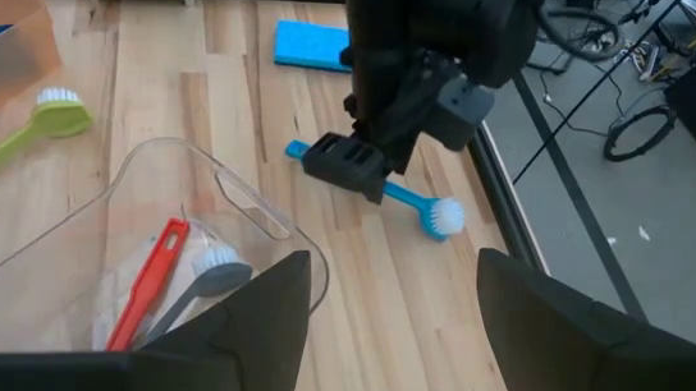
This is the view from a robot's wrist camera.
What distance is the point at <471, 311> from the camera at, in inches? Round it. ~16 in
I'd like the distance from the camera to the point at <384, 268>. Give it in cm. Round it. ~40 cm
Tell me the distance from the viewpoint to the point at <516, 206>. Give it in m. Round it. ~0.45 m
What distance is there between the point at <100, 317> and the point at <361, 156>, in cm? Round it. ~24 cm
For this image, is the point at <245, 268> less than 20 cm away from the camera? no
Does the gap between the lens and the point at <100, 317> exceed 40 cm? no
